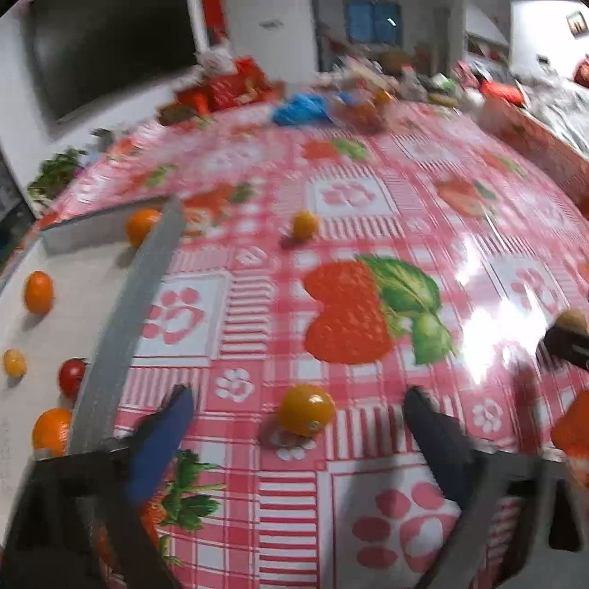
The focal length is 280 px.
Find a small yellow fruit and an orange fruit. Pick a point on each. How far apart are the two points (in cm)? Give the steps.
Small yellow fruit: pixel (306, 224), depth ≈ 18.8 cm
Orange fruit: pixel (306, 410), depth ≈ 10.3 cm
Offset in the image plane ≈ 9.9 cm
Depth offset = 18.8 − 10.3 = 8.5 cm
Straight-line distance = √(offset in the image plane² + depth offset²) = √(9.9² + 8.5²) = 13.0 cm
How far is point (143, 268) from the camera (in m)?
0.160
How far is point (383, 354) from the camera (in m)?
0.139
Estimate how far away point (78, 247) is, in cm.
23.1
